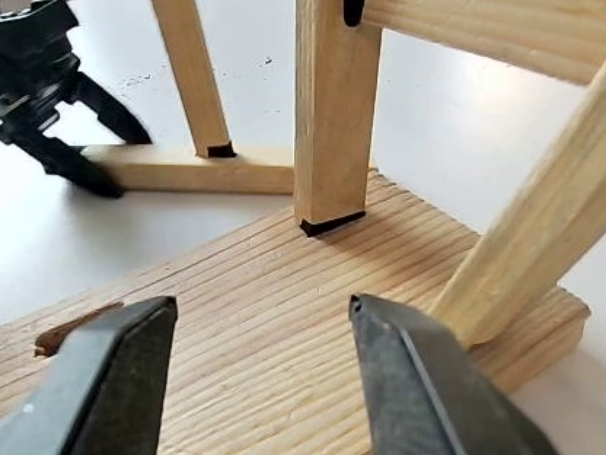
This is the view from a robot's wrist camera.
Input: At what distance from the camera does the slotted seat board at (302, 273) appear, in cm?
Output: That's 20.0 cm.
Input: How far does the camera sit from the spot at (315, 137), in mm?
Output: The spot at (315, 137) sits about 206 mm away.
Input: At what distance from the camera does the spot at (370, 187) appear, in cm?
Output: Estimated at 25.3 cm.
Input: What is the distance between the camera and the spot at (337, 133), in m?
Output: Close to 0.210 m.
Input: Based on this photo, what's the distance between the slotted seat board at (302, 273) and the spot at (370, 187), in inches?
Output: I get 3.1 in.
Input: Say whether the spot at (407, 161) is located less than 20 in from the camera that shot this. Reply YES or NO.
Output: YES
